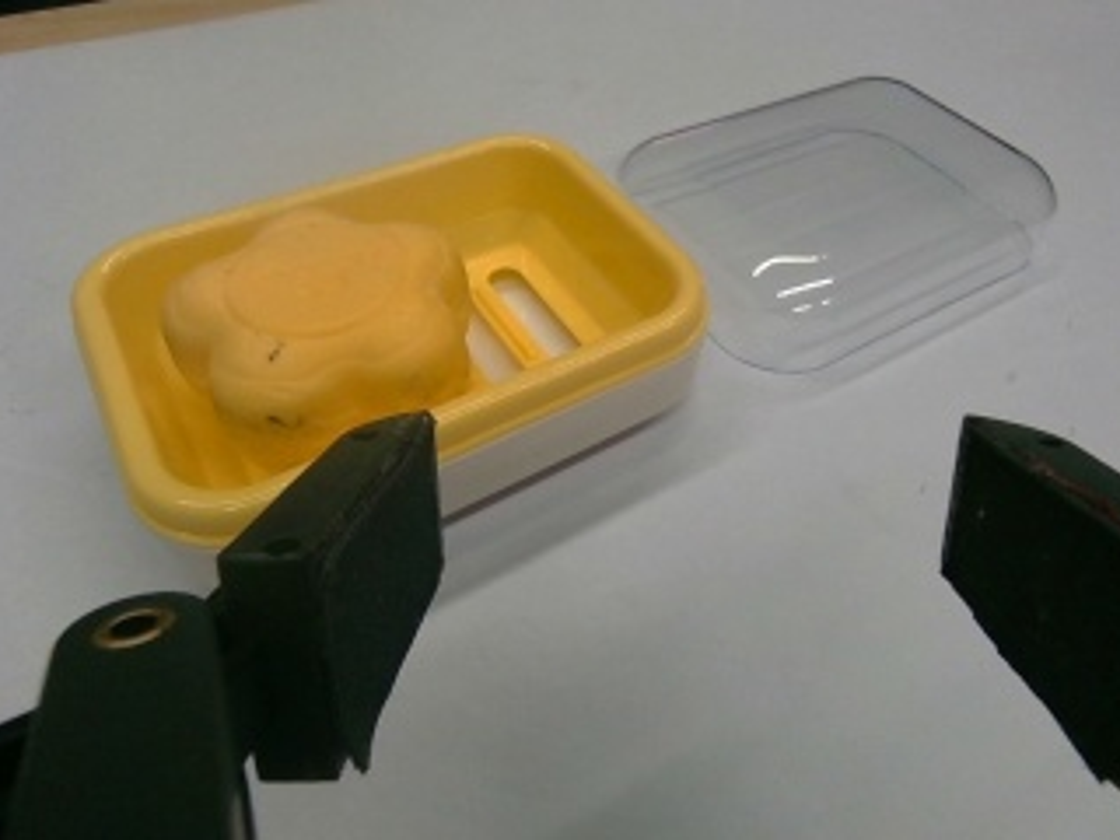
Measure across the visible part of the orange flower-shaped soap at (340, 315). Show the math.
True size ≈ 6.1 cm
Edge pixels: (178, 366), (462, 277)
Size in pixels = √((462 − 178)² + (366 − 277)²) = 298 px
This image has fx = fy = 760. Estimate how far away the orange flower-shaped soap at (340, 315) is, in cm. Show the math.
Depth = focal length × true size ÷ size in pixels = 760 × 6.1 ÷ 298 = 15.6 cm
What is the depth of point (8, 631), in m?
0.15
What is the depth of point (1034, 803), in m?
0.15
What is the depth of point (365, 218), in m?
0.20
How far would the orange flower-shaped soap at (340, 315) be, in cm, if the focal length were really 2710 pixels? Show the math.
Depth = focal length × true size ÷ size in pixels = 2710 × 6.1 ÷ 298 = 55.5 cm
